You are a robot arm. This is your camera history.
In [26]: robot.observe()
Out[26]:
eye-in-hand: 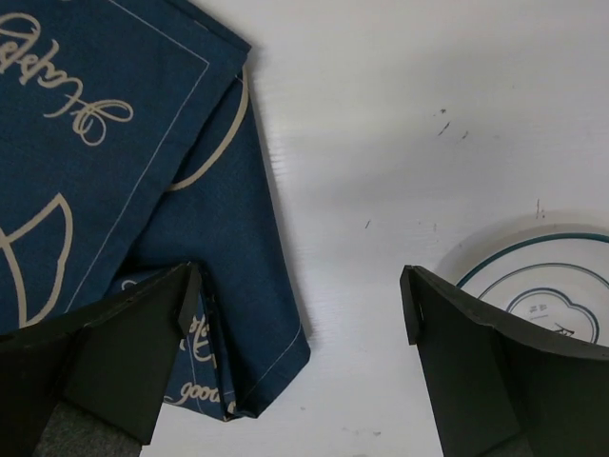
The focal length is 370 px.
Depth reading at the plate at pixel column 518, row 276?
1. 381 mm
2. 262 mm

2

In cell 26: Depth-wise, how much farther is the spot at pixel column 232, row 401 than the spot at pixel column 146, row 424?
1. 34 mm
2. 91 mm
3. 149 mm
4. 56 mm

3

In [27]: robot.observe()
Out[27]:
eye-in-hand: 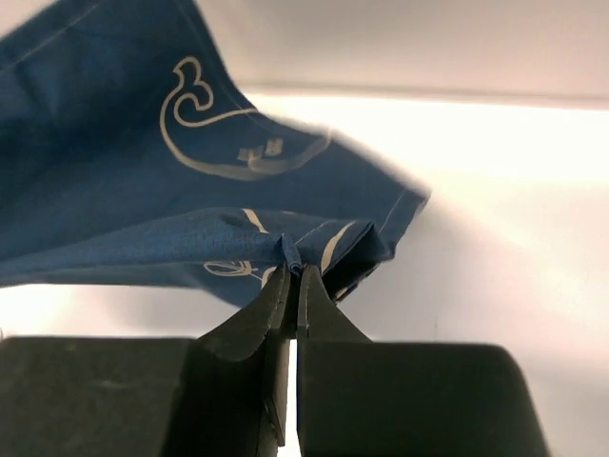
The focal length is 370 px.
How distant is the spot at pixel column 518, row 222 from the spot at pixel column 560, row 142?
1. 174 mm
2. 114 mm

2

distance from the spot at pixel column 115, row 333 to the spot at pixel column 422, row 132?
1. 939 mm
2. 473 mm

2

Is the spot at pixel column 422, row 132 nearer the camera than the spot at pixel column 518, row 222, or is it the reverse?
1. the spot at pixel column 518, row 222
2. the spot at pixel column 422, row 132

1

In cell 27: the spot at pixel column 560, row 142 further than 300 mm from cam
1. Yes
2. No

1

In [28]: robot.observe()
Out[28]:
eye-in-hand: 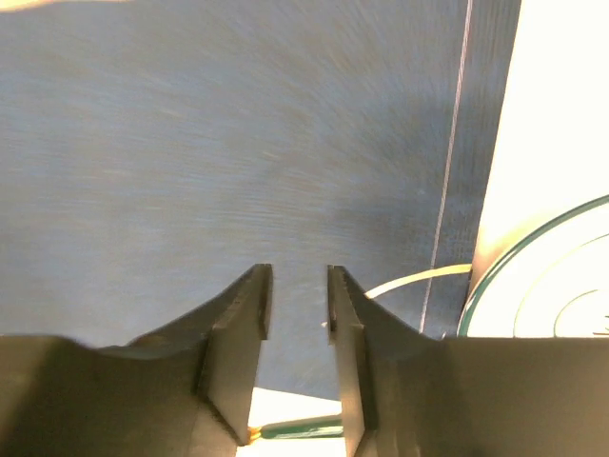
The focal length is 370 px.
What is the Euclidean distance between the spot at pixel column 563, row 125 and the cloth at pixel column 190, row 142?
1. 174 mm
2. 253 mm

1

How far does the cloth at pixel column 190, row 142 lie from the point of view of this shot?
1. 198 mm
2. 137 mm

1

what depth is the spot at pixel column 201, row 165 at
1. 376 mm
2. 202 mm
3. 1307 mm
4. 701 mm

2

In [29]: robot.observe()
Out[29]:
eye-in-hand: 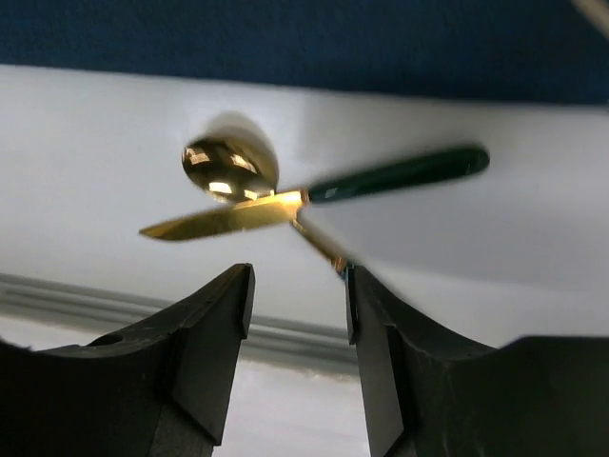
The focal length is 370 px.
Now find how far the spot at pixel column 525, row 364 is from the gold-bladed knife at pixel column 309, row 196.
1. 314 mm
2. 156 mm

2

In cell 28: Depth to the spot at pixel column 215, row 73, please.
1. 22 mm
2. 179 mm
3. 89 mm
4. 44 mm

2

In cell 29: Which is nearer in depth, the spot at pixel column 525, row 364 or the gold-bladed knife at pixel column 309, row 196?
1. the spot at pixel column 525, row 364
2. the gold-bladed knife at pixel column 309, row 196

1

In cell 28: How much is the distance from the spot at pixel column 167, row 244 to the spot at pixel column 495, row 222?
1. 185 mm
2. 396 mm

1

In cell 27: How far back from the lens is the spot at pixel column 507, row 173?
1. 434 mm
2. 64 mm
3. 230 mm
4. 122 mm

1

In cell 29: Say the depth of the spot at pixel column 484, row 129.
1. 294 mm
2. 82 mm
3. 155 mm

3

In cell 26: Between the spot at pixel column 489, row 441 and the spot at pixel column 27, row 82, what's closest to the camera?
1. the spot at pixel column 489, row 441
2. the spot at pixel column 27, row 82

1

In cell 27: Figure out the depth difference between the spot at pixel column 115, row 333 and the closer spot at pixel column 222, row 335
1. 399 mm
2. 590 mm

1

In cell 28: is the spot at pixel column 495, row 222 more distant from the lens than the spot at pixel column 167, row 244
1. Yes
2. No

2

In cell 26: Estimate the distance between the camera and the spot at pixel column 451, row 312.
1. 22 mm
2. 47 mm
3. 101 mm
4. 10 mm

3

